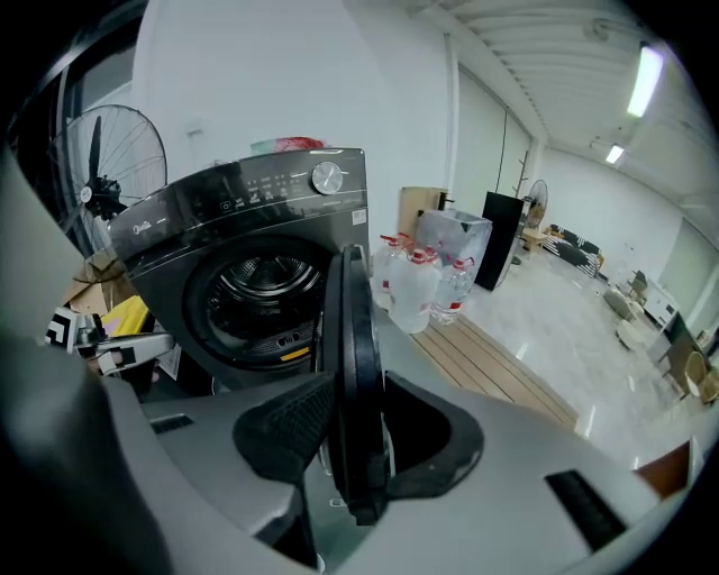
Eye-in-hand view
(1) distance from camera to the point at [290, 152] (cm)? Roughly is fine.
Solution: Maybe 25 centimeters.
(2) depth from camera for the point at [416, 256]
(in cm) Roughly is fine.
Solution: The depth is 85 centimeters.
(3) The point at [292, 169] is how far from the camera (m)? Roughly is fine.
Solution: Estimated at 0.26 meters.
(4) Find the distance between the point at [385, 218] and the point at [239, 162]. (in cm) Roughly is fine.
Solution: approx 122 centimeters
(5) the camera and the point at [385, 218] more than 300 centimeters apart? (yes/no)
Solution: no
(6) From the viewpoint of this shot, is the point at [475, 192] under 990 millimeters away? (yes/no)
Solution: no
